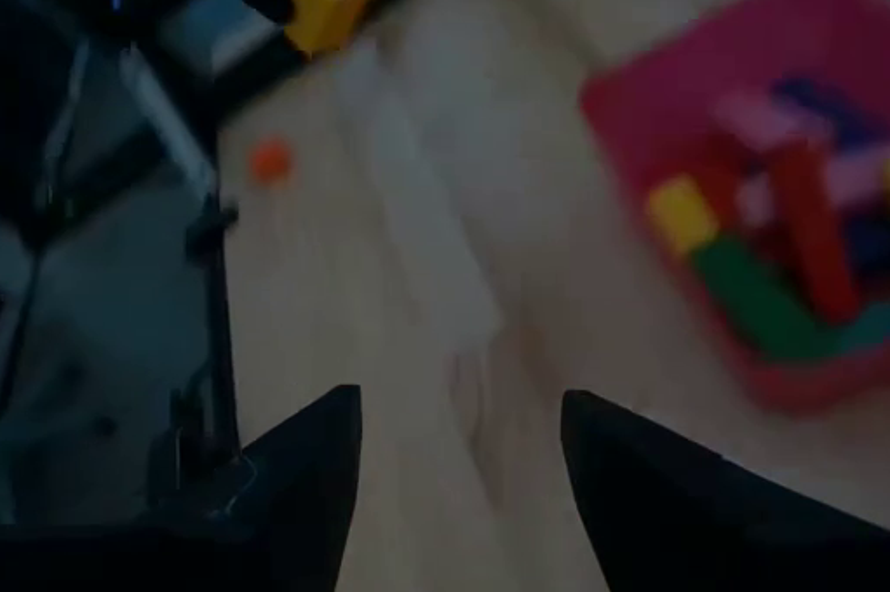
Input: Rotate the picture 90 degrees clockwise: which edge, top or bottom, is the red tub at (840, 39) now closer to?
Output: Bottom.
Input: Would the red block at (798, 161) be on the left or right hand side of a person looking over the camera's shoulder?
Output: Right.
